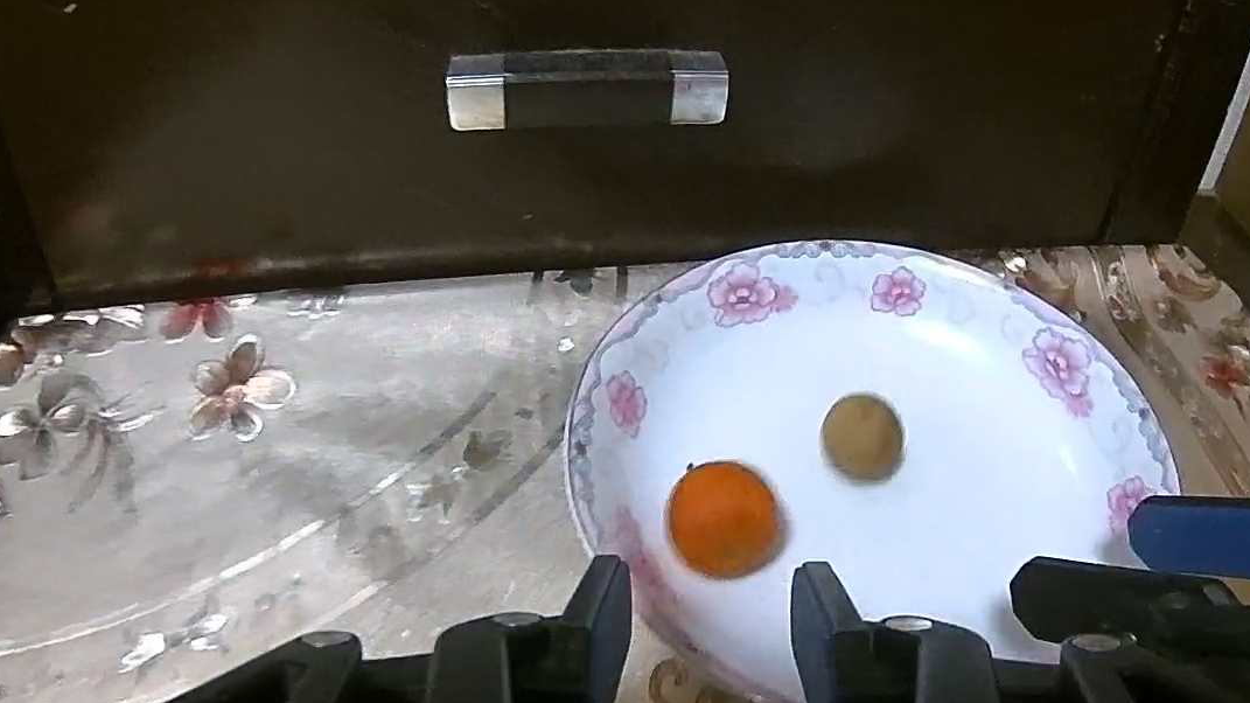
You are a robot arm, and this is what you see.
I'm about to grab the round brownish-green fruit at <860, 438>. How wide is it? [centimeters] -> My estimate is 2.6 cm.
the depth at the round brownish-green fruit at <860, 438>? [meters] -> Depth: 0.258 m.
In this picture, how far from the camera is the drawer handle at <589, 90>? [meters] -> I'd say 0.262 m.
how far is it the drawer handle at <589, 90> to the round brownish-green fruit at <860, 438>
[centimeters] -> Roughly 13.7 cm.
